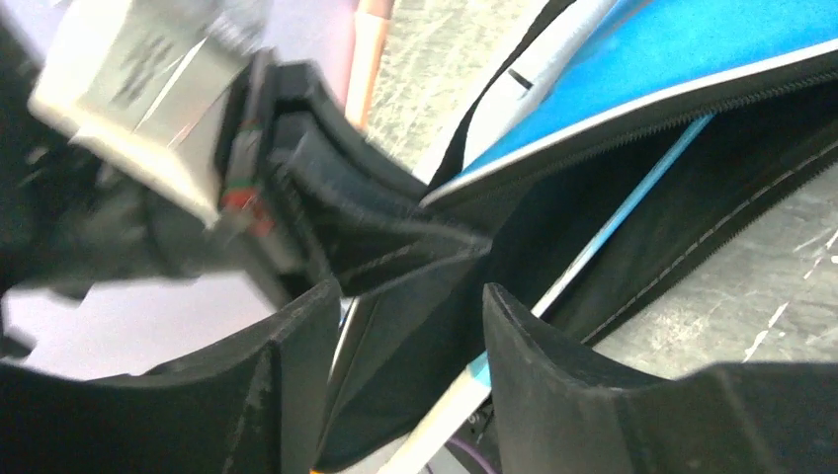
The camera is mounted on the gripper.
Q1. How far in front of the end effector tip, along its axis, is the bag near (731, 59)? Use inches. Round it. Number only.
A1. 2

Q2. Is the bag on the gripper's right or left side?
A2. right

